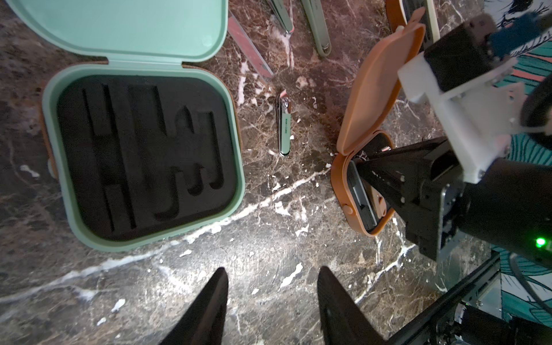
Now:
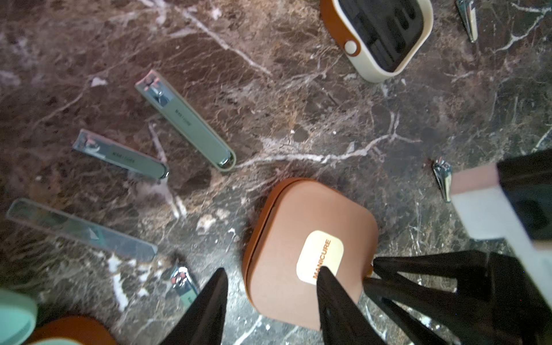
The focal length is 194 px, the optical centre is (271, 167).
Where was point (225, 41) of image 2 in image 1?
out of view
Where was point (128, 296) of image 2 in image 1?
[245, 98]
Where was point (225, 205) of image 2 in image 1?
[314, 78]
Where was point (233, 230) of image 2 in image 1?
[315, 99]
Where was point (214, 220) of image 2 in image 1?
[306, 83]
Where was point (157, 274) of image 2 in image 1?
[266, 95]
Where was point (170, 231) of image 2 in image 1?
[282, 71]
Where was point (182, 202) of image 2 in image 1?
[293, 58]
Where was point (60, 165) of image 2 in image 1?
out of view
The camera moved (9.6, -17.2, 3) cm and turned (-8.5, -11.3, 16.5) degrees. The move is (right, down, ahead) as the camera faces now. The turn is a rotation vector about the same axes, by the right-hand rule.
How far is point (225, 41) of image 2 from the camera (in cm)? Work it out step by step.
Same point in image 1: out of view, so can't triangulate
Depth by eye ~ 16.2 cm
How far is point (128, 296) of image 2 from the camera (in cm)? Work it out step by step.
Same point in image 1: (245, 98)
Lens distortion: small, but non-square pixels can throw off triangulation
Depth by eye ~ 14.4 cm
